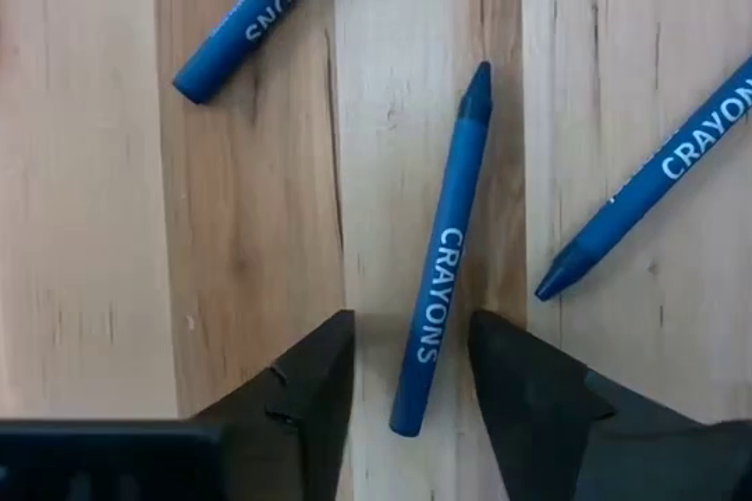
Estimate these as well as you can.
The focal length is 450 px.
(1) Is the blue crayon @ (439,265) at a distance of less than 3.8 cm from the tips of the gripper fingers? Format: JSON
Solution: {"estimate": true}
